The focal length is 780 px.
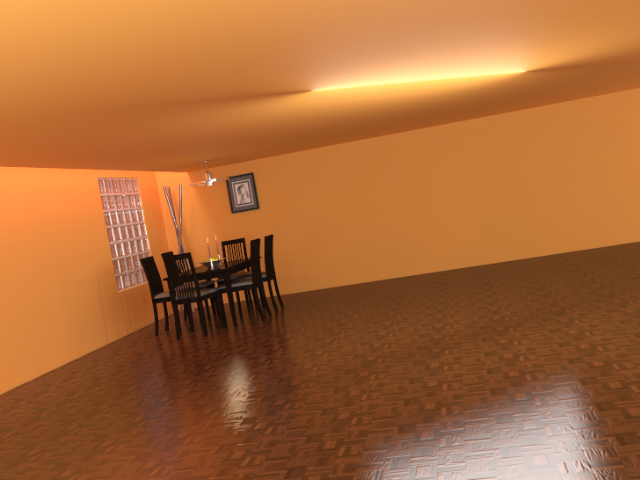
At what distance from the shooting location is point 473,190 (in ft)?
30.3

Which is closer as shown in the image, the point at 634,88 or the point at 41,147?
the point at 41,147

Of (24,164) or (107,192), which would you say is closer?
(24,164)

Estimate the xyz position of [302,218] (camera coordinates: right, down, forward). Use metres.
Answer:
(-0.21, -0.27, 9.60)

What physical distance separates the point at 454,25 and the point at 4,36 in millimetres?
1921

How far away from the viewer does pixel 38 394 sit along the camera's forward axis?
5747 mm

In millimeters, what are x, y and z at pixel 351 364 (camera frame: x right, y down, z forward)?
(198, 790, 4961)

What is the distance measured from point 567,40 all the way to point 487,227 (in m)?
4.89

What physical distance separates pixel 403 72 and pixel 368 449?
231 centimetres

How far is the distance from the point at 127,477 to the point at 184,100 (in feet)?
6.49

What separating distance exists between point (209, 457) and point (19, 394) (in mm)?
2989

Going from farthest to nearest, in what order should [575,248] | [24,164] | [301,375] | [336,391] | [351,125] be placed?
1. [575,248]
2. [351,125]
3. [24,164]
4. [301,375]
5. [336,391]

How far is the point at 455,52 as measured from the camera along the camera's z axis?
13.8 ft

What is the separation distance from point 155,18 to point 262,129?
152 inches

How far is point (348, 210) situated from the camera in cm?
950

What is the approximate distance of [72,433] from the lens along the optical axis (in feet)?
14.3

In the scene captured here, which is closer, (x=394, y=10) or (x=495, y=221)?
(x=394, y=10)

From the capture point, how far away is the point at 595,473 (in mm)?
2613

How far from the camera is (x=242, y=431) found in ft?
12.6

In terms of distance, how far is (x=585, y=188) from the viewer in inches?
355

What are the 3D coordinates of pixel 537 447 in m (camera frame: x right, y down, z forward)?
(0.82, 0.78, 2.95)

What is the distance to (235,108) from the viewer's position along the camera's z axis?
15.9 feet

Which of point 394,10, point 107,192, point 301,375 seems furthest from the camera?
point 107,192
